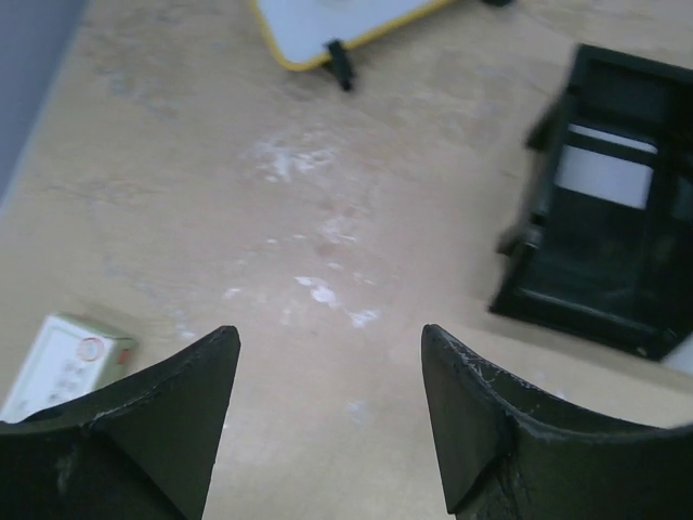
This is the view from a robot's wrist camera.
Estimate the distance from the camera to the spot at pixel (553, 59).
0.352m

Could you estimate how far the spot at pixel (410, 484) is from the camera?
0.306m

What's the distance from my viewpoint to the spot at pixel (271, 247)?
0.340m

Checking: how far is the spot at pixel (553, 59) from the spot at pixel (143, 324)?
0.405m

